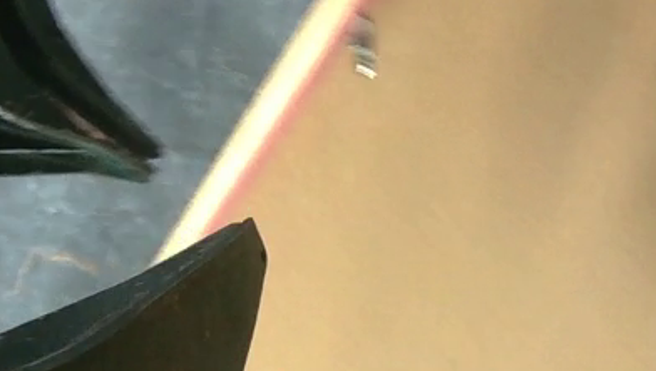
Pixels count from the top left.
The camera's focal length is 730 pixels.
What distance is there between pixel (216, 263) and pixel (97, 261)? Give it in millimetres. 348 millimetres
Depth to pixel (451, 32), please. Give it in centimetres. 26.9 centimetres
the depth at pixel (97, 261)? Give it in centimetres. 45.6 centimetres
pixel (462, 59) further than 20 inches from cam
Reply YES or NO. NO
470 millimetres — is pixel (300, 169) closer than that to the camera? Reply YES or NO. YES
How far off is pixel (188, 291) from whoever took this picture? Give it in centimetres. 11.7 centimetres
